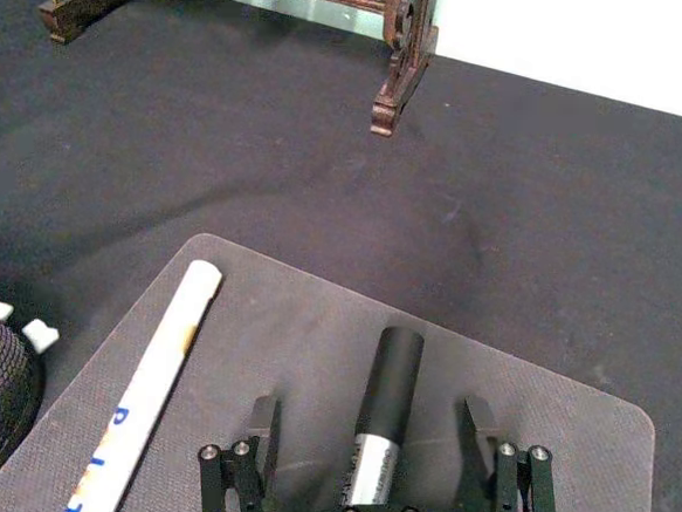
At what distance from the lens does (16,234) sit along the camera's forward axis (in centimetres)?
24.0

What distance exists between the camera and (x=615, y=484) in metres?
0.171

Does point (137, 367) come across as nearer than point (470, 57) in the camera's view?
Yes

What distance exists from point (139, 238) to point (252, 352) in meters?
0.090

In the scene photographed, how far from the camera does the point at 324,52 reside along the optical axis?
1.103 feet

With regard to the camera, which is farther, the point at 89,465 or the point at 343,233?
the point at 343,233

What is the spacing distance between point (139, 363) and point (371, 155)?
0.549ft

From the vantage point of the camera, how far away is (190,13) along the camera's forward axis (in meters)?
0.366

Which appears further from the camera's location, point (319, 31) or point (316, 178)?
point (319, 31)

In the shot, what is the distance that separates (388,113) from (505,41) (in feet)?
0.355

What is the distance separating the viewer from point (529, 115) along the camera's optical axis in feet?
0.969

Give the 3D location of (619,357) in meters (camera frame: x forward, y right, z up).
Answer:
(0.201, 0.124, -0.046)

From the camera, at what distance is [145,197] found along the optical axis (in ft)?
0.837

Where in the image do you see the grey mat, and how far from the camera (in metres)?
(563, 394), 0.191 metres

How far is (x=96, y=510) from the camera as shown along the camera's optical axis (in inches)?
6.25

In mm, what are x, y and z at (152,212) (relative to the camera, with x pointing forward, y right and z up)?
(248, -101, 23)

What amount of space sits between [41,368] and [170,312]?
0.058m

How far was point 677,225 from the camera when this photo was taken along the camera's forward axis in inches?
9.58

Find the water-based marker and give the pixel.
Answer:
[390,376]
